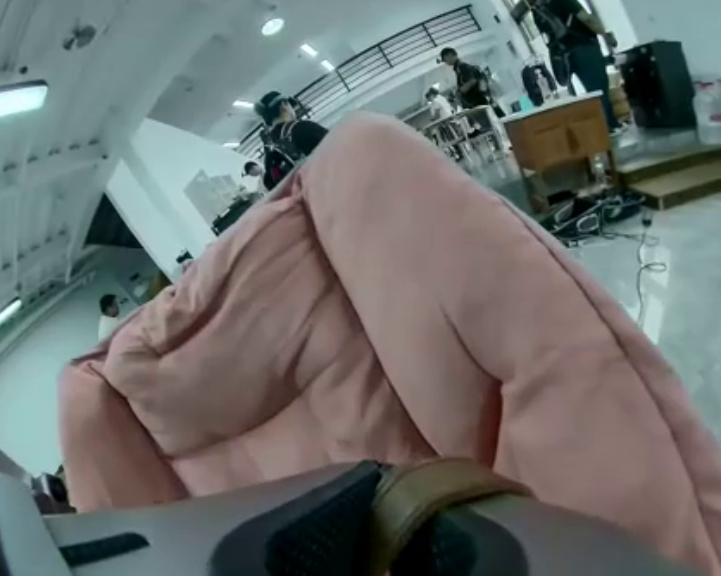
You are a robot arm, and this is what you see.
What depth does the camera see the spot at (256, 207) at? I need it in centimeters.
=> About 31.1 centimeters
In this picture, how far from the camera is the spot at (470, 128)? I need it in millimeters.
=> About 2703 millimeters
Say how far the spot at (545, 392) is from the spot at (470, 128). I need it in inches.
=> About 133.9 inches
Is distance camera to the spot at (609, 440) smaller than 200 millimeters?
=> Yes
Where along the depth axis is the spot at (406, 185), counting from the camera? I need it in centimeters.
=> About 19.7 centimeters
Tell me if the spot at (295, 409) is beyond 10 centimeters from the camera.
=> Yes
